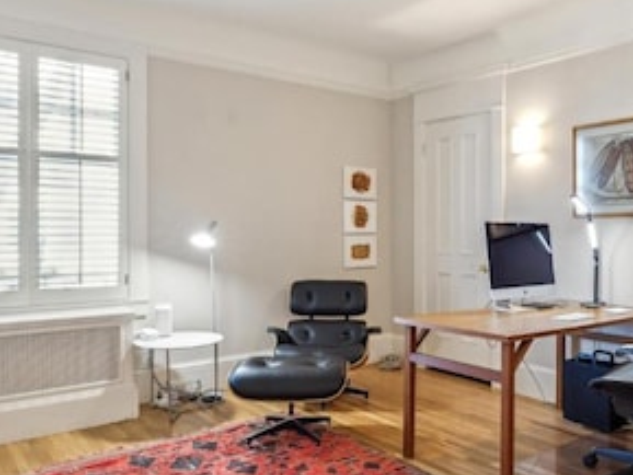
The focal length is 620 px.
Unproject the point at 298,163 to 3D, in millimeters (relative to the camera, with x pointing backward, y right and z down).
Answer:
(-5323, -115, -623)

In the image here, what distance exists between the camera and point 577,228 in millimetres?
4186

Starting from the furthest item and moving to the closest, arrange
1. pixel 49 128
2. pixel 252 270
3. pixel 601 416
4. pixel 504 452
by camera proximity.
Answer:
pixel 252 270 → pixel 49 128 → pixel 601 416 → pixel 504 452

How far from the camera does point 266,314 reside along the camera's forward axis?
5171 mm

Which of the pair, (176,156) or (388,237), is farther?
(388,237)

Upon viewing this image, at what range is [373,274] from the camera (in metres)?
5.78

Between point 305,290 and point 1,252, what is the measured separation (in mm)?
2063

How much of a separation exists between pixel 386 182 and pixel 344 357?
2.30 m

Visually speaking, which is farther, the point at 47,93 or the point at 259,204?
the point at 259,204

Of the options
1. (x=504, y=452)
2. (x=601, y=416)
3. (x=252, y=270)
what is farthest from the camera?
(x=252, y=270)

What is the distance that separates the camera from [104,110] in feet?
14.7

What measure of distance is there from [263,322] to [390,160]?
1.96 meters

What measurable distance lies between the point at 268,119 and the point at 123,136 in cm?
115

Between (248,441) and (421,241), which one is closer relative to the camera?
(248,441)

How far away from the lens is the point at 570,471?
9.95 ft

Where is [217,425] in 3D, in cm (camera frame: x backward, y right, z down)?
(-406, -60, 120)

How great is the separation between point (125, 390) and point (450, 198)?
2905mm

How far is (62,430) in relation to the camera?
408 cm

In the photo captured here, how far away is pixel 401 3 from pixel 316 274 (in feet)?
7.67

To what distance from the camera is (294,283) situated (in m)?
5.11

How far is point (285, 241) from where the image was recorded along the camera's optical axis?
5.25 meters

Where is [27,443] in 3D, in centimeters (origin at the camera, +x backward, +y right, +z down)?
(-392, -167, 122)

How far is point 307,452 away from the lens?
3.49 metres
